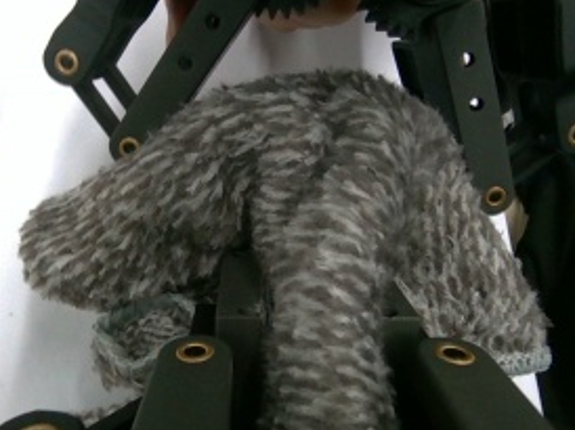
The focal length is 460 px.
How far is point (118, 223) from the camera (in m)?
0.088
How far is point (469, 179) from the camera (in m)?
0.096
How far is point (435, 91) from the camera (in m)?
0.104
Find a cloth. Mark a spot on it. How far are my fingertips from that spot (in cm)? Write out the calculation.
Where the fingertips would meet: pixel (295, 280), depth: about 11.4 cm
Cloth: pixel (315, 303), depth: about 7.3 cm
Forward = object depth - fingertip depth = 7.3 - 11.4 = -4.1 cm
Right of the fingertips: about 0.0 cm
Down from the fingertips: about 0.1 cm
Straight-line distance = sqrt(forward^2 + right^2 + down^2) = sqrt((-4.1)^2 + 0.0^2 + 0.1^2) = 4.1 cm
